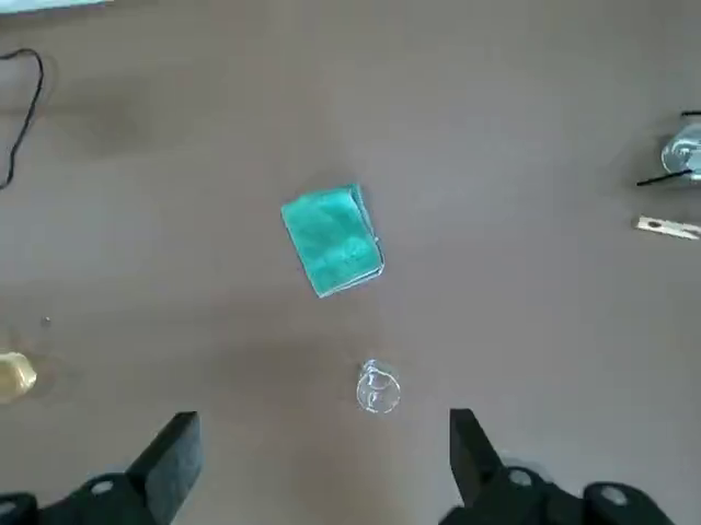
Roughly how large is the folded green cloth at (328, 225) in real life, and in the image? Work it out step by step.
Actual span ≈ 14.8 cm
Opposite edges: (316, 191), (351, 286)
Apparent span = sqrt((351 - 316)^2 + (286 - 191)^2) = 101 px
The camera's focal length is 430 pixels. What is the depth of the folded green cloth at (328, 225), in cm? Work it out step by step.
Depth = focal length * actual span / apparent span = 430 * 14.8 / 101 = 63.0 cm
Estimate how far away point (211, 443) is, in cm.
66.9
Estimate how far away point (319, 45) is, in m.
0.616
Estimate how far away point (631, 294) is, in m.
0.627
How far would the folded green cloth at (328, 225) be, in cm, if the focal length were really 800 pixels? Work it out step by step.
Depth = focal length * actual span / apparent span = 800 * 14.8 / 101 = 117.2 cm
